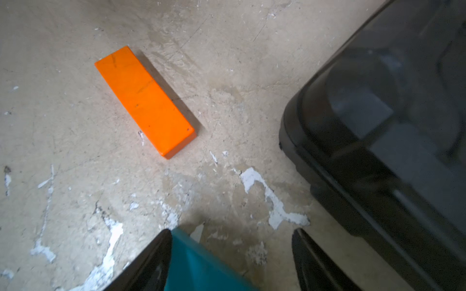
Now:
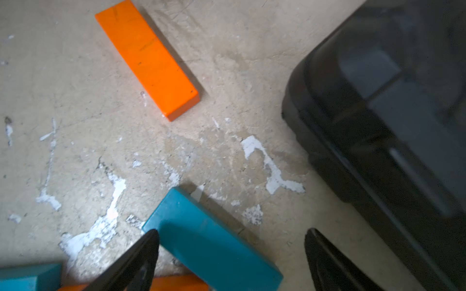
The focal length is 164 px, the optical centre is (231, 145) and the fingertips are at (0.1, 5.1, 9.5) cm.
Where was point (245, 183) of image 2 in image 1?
[247, 219]
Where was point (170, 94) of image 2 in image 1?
[167, 133]
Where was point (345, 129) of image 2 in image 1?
[344, 166]
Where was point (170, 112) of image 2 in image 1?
[167, 152]
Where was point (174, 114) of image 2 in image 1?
[171, 152]
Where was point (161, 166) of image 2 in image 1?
[159, 207]
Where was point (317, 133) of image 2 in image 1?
[316, 169]
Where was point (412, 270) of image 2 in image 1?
out of view
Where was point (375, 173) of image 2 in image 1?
[381, 211]
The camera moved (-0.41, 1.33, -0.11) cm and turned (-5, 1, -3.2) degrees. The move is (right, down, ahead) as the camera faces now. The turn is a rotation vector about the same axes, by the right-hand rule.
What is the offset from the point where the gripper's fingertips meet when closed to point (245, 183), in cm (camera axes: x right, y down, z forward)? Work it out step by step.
In image 1: (247, 219)
Lens distortion: small, but non-square pixels can throw off triangulation
Depth ~ 12.6 cm
Right of the camera = (x - centre x) * depth / focal length = (245 - 231) * 12.6 / 164 = 1.1 cm
Down from the camera = (y - centre y) * depth / focal length = (183 - 145) * 12.6 / 164 = 2.9 cm
Offset = (right, down, depth) - fingertips = (1.1, 2.9, 12.6) - (0.1, 5.1, 9.5) = (1.0, -2.2, 3.1) cm
Is that point where the fingertips would close? no
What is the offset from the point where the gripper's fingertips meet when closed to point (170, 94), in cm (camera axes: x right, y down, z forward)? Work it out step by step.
In image 1: (167, 133)
Lens distortion: small, but non-square pixels can throw off triangulation
Depth ~ 11.6 cm
Right of the camera ~ -4.3 cm
Down from the camera ~ -3.3 cm
Offset = (right, down, depth) - fingertips = (-4.3, -3.3, 11.6) - (0.1, 5.1, 9.5) = (-4.4, -8.4, 2.1) cm
Is that point where the fingertips would close? no
